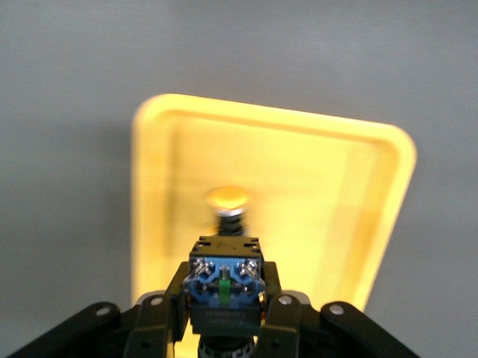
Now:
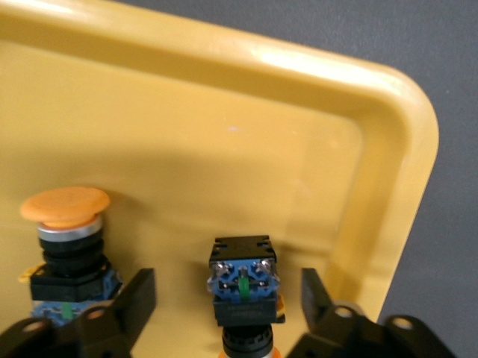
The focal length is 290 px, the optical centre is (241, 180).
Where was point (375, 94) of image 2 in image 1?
[381, 136]
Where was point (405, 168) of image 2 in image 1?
[398, 170]
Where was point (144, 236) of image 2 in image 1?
[259, 210]
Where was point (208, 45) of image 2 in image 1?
[300, 120]
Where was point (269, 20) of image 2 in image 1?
[325, 95]
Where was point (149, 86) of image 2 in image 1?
[263, 133]
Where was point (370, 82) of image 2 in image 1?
[379, 131]
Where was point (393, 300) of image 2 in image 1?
[396, 237]
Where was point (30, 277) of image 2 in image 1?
[214, 232]
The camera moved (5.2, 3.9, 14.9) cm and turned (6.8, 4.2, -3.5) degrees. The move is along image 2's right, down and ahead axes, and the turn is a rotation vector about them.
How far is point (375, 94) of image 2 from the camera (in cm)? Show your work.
In image 1: (381, 136)
Lens distortion: small
With the camera's turn undone = (381, 136) rotated by (-6.8, -4.2, 3.5) degrees = (356, 179)
Shift in y = 179 − 94 = 85 px
Pixels from centre = 179 − 180 = -1 px
Depth = (focal length × move down − pixels from centre × move ahead) / shift = (290 × 3.9 − (-1) × 14.9) / 85 = (1131 − (-14.9)) / 85 = 1145.9 / 85 = 13.5 cm
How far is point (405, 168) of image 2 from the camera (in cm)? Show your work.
In image 1: (398, 170)
Lens distortion: small
With the camera's turn undone = (398, 170) rotated by (-6.8, -4.2, 3.5) degrees = (371, 213)
Shift in y = 213 − 168 = 45 px
Pixels from centre = 213 − 180 = 33 px
Depth = (focal length × move down − pixels from centre × move ahead) / shift = (290 × 3.9 − 33 × 14.9) / 45 = (1131 − 491.7) / 45 = 639.3 / 45 = 14.2 cm
